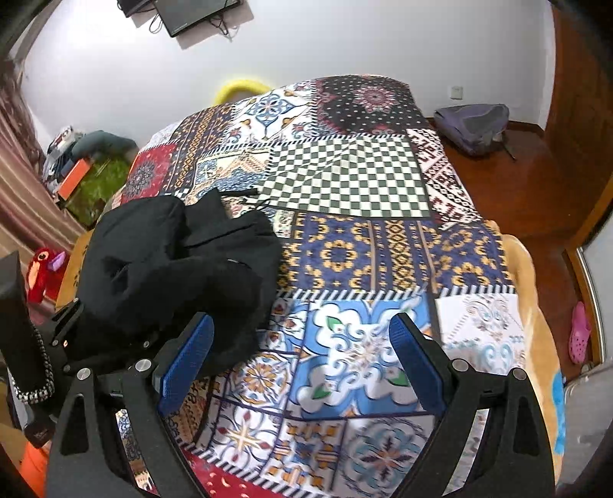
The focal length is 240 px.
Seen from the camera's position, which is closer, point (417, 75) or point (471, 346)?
point (471, 346)

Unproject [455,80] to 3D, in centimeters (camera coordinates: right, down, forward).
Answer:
(93.2, -103.3, 88.1)

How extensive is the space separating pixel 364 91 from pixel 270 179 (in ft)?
1.119

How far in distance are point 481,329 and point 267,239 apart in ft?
0.802

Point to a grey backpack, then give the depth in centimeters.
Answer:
(475, 126), 82.9 centimeters

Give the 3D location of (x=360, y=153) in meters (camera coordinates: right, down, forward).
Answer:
(0.112, -0.183, 0.393)

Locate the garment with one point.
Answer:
(179, 268)

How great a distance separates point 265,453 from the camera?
0.510ft

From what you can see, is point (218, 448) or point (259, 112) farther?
point (259, 112)

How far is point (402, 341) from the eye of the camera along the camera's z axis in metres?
0.096

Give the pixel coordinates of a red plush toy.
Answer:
[41,268]

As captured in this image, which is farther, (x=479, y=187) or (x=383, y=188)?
(x=479, y=187)

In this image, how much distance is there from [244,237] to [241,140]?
295 mm

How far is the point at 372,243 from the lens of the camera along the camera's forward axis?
28.5 centimetres

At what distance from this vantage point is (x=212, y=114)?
0.558 metres

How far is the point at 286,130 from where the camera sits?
0.457 m

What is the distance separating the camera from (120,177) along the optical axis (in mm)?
1306

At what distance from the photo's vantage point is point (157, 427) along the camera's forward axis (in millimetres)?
42

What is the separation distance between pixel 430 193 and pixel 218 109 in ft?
1.929

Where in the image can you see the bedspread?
[345, 249]

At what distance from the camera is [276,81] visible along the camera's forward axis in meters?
1.053
